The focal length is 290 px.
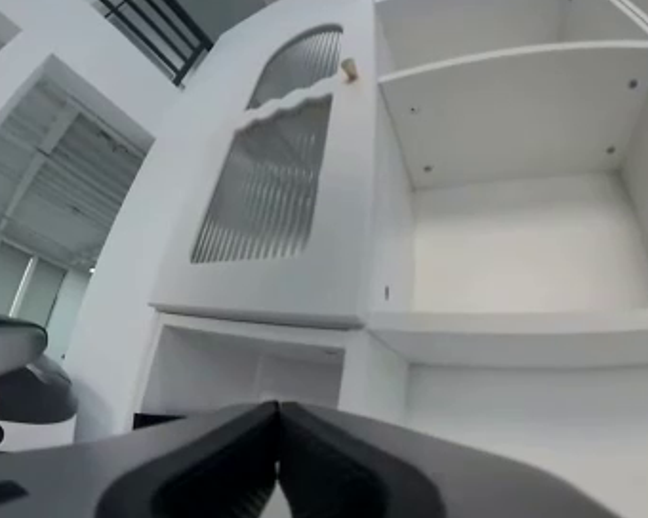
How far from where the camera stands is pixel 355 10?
45.7 centimetres

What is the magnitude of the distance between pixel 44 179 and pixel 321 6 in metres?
3.117

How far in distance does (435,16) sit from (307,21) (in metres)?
1.102

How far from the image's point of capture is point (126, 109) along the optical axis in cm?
128.8

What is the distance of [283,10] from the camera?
5.166ft

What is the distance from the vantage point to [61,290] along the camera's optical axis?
4482 mm

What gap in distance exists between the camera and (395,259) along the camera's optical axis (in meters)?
0.321

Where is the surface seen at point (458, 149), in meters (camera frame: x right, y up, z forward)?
(0.216, 0.172, 0.428)

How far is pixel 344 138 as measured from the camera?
30.5 cm

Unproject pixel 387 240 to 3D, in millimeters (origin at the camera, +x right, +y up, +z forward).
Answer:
(66, 19, 296)

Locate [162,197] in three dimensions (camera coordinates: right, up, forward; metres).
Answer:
(-0.655, 0.258, 1.043)

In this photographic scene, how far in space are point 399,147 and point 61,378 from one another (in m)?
0.937

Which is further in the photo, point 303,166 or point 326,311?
point 303,166

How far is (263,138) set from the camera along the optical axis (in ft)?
1.278

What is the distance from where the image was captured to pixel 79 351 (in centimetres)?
88.5

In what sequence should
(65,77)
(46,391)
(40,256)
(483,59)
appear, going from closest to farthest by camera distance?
(483,59)
(46,391)
(65,77)
(40,256)

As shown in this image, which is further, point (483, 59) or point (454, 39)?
point (454, 39)

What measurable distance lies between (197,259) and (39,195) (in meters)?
3.864

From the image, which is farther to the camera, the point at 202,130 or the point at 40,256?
the point at 40,256

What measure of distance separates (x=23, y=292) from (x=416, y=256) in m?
6.886

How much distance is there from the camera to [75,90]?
1.097 meters

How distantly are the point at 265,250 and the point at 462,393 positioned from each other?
33.3 cm

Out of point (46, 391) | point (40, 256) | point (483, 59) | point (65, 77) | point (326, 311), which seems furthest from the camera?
point (40, 256)
